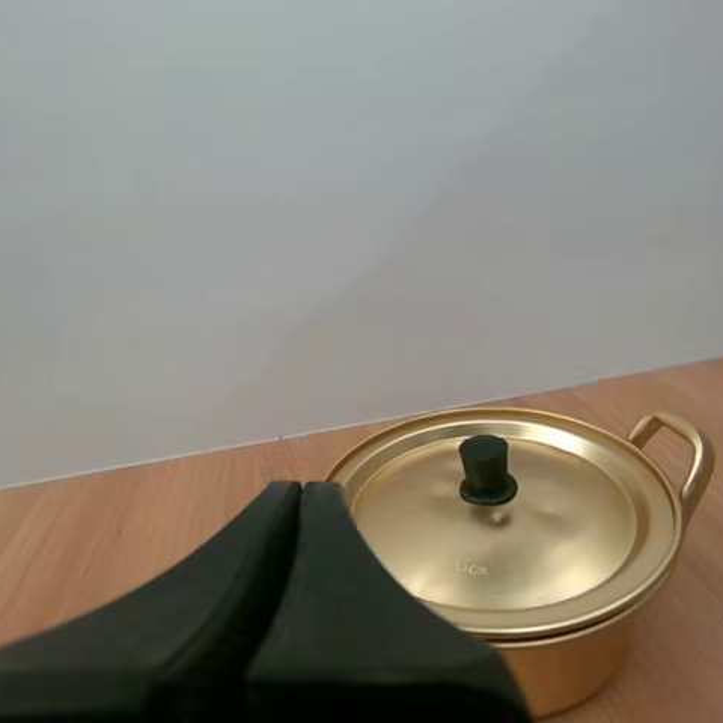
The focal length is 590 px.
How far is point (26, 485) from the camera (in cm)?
49.2
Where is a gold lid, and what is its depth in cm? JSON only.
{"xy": [543, 564], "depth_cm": 23.8}
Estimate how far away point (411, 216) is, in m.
0.46
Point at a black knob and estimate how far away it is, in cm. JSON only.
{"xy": [488, 485], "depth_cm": 27.2}
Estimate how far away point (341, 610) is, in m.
0.07
